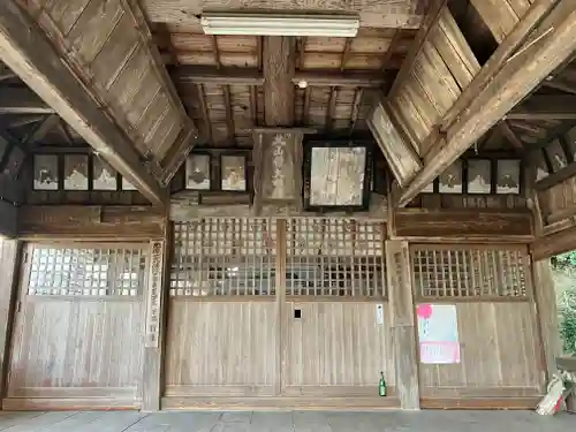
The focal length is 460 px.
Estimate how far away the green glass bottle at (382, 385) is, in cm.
514.5
